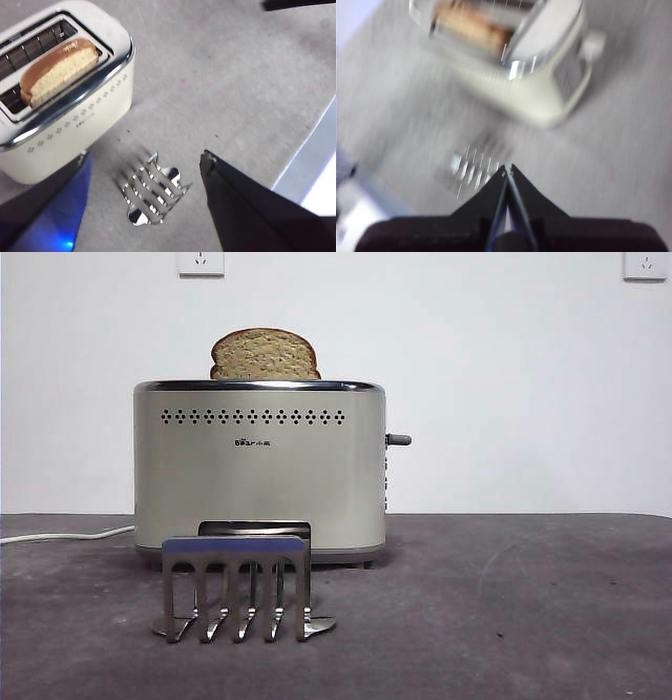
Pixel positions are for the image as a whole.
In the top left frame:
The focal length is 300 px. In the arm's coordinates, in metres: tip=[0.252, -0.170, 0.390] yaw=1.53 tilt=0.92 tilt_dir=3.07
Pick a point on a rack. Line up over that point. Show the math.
Rack: at (151, 197)
Spot straight below the gripper: (138, 250)
Offset right in the picture ≈ 0.021 m
Offset up in the picture ≈ 0.078 m
Picture right, in the arm's axes = (cos(yaw), sin(yaw)) = (cos(1.53), sin(1.53)) = (0.041, 0.999)
Picture up, in the arm's axes = (-sin(yaw), cos(yaw)) = (-0.999, 0.041)
Move = offset right · picture right + offset up · picture up = 0.021 · (0.041, 0.999) + 0.078 · (-0.999, 0.041) = (-0.077, 0.024) m
Goal = tip + move = (0.252, -0.170) + (-0.077, 0.024) = (0.175, -0.146) m
Distance to move = √((-0.077)² + 0.024²) = 0.081 m
Already lined up (within 0.02 m)? 0.081 ≥ 0.02, so no
